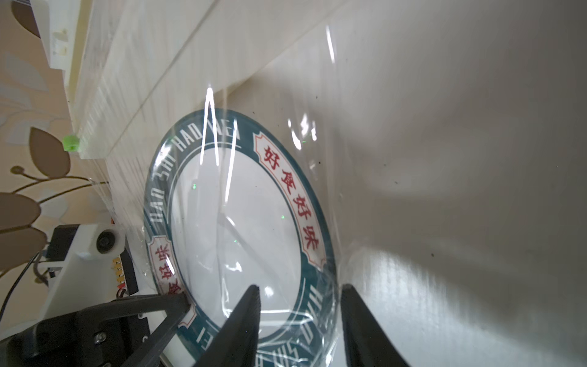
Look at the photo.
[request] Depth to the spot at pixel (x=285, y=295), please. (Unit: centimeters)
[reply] Somewhere near 15.1 centimeters.
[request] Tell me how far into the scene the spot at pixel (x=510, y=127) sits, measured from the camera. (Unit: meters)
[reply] 0.073 meters from the camera.
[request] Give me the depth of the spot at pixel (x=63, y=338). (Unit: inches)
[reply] Somewhere near 6.5 inches.
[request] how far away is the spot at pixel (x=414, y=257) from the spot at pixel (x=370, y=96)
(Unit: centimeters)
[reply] Just about 7.5 centimeters.
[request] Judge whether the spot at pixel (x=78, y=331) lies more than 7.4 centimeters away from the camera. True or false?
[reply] True
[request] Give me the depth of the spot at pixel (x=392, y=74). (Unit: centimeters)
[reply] I'd estimate 9.1 centimeters.
